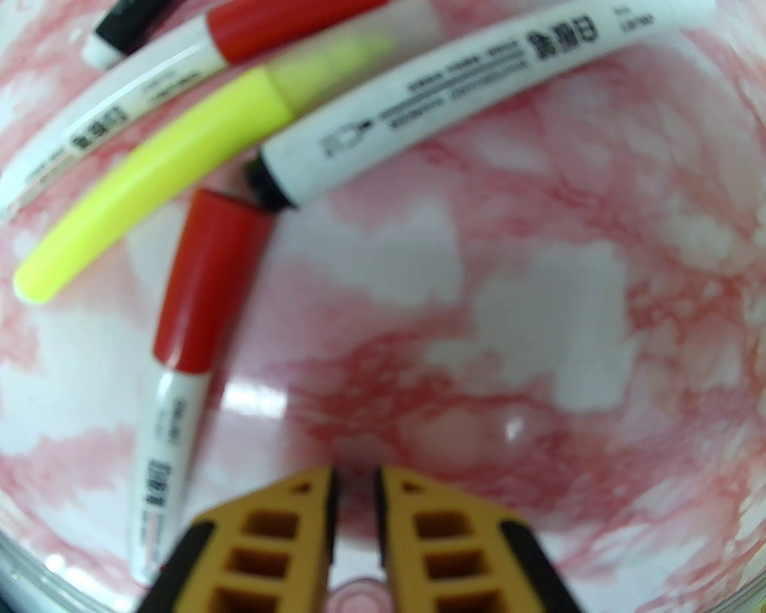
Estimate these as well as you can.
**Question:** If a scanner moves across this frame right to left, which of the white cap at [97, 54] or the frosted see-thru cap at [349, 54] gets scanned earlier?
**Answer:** the frosted see-thru cap

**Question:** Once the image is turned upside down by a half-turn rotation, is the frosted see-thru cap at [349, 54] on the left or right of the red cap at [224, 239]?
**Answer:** left

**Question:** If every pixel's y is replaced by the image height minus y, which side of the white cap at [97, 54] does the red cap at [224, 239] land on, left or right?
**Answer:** right

